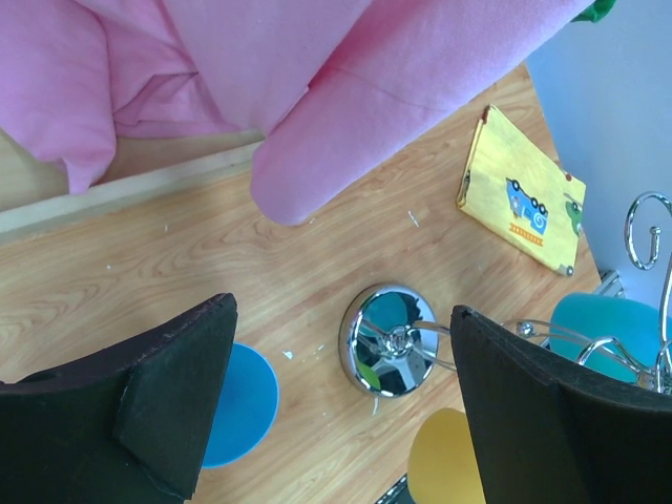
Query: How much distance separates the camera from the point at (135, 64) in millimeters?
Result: 390 millimeters.
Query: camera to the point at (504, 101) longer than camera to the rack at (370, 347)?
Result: Yep.
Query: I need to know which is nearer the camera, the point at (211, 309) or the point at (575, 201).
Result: The point at (211, 309).
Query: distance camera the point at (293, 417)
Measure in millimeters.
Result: 469 millimeters.
